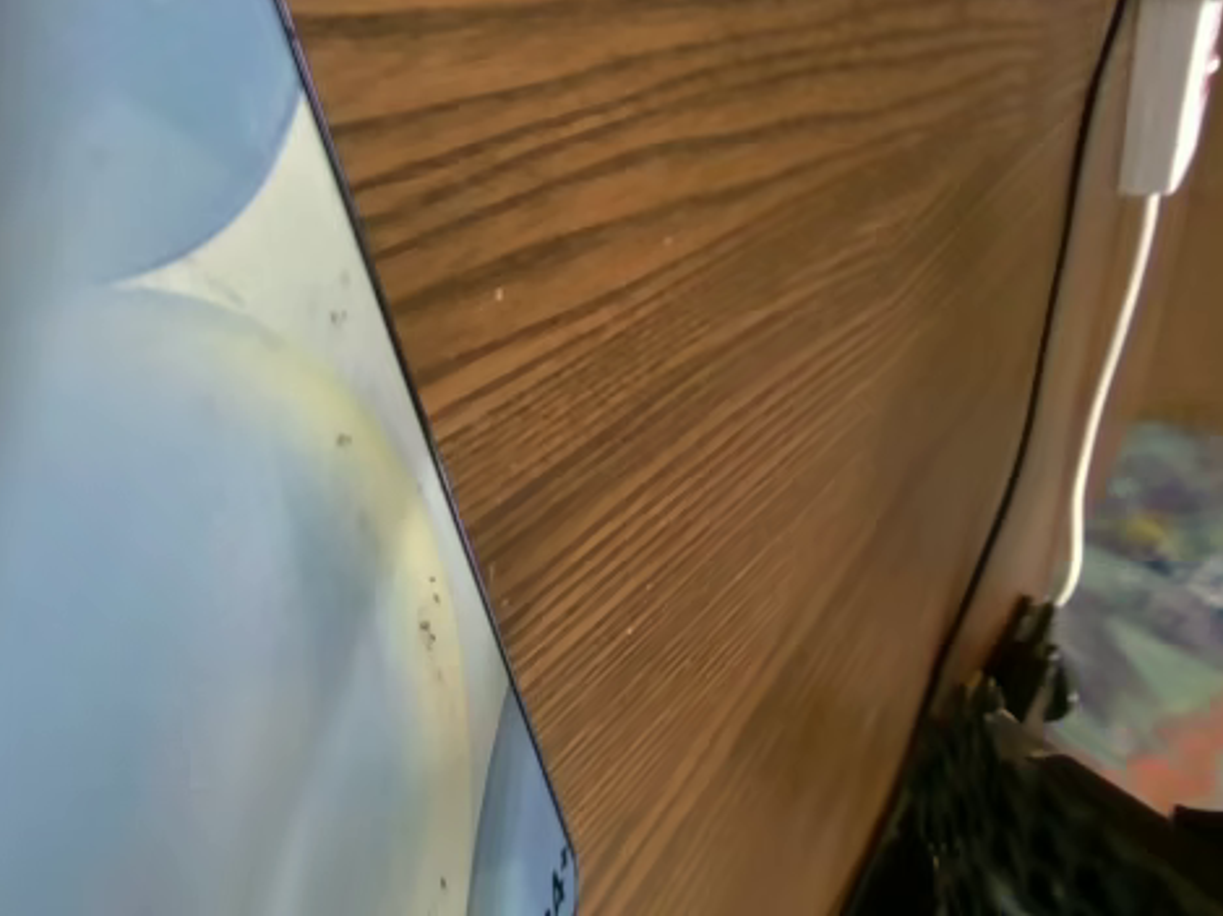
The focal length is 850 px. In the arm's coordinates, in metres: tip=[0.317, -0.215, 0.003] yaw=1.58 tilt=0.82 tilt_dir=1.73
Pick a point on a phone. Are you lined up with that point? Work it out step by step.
Phone: at (110, 679)
Spot straight below the gripper: (423, 674)
Gap right in the image ~ -0.037 m
Gap up in the image ~ 0.019 m
Image right, in the arm's axes = (cos(yaw), sin(yaw)) = (cos(1.58), sin(1.58)) = (-0.009, 1.000)
Image up, in the arm's axes = (-sin(yaw), cos(yaw)) = (-1.000, -0.009)
Move = gap right * image right + gap up * image up = -0.037 * (-0.009, 1.000) + 0.019 * (-1.000, -0.009) = (-0.019, -0.037) m
Goal = tip + move = (0.317, -0.215) + (-0.019, -0.037) = (0.298, -0.252) m
Length of the move = sqrt((-0.019)**2 + (-0.037)**2) = 0.042 m
Lined up (within 0.02 m)? 0.042 >= 0.02, so no
